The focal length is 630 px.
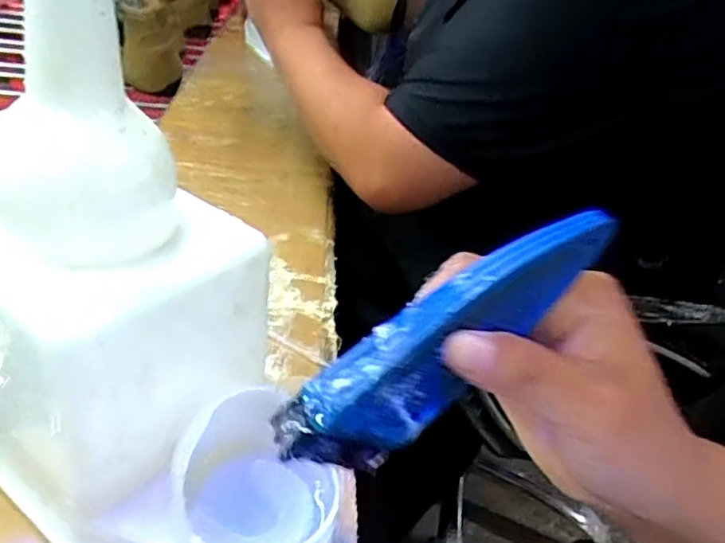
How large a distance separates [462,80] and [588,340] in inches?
14.52

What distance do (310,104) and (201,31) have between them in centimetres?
89.0

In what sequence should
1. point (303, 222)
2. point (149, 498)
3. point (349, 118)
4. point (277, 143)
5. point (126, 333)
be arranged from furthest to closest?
point (277, 143)
point (303, 222)
point (349, 118)
point (149, 498)
point (126, 333)

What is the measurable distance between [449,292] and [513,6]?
47.4 centimetres

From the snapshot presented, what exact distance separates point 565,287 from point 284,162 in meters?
0.596

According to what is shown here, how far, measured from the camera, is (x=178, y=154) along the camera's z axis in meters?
0.787

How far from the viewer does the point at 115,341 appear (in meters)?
0.279

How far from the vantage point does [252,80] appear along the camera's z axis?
1027 mm

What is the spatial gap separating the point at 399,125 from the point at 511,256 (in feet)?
1.220

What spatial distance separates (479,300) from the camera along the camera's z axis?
8.20 inches

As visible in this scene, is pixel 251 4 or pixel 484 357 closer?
pixel 484 357

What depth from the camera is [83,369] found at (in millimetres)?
273

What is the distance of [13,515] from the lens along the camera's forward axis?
0.352m

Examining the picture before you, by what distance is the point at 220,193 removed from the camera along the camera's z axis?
0.726 meters

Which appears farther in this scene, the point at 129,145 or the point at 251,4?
the point at 251,4

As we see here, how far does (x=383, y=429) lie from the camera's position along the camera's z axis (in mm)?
219

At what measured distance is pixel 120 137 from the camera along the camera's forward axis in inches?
11.11

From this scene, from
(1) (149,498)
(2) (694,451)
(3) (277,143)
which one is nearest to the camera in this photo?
(2) (694,451)

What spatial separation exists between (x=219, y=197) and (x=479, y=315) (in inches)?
21.66

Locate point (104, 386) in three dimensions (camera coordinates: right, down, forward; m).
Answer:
(-0.115, 0.051, 0.281)

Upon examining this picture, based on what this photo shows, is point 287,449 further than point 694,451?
No

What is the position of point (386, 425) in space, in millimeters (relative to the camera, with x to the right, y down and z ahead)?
(8, 53, 219)

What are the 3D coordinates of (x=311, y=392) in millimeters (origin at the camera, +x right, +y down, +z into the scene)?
(-18, 42, 220)
